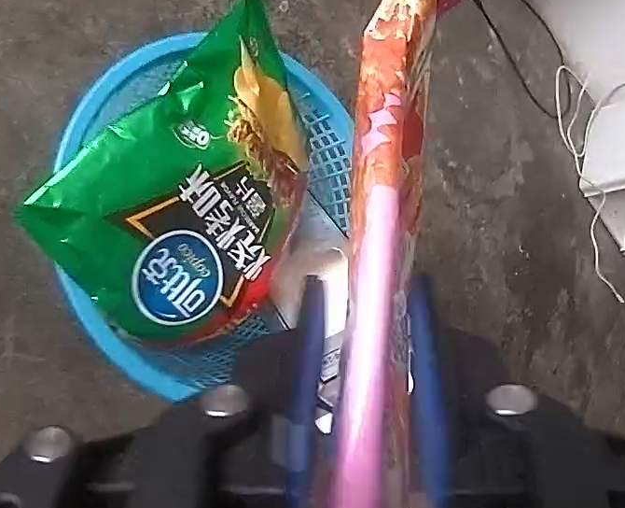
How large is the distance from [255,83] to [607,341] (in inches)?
42.08

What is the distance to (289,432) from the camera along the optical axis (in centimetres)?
9.1

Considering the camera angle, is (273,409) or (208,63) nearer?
(273,409)

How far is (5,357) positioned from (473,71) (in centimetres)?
82.5

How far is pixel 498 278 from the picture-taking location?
0.889 meters

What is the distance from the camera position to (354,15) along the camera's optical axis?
2.484 feet

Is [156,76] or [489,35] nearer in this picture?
[156,76]

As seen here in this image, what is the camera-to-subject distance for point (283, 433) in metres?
0.091

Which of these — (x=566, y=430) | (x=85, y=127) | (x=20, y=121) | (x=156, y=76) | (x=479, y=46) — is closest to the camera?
(x=566, y=430)

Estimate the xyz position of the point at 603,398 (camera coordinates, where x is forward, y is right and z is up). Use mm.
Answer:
(1090, 604, -332)

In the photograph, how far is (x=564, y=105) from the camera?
3.645 feet

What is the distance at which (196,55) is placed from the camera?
1.043ft

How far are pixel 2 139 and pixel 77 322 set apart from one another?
18.0 centimetres

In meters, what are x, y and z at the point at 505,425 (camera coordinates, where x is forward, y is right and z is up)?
(0.087, 0.030, -0.029)

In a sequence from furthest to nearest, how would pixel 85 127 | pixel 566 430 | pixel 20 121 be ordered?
1. pixel 20 121
2. pixel 85 127
3. pixel 566 430

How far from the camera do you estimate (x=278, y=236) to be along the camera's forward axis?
1.231ft

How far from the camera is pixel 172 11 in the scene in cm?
58.5

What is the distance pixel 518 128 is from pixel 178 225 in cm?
82.5

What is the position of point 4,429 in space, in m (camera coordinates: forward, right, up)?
(0.447, -0.277, -0.167)

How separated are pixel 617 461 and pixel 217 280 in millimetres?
291

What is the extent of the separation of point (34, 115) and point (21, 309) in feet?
0.590

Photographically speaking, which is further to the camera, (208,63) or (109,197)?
(208,63)

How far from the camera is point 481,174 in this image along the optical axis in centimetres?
89.1
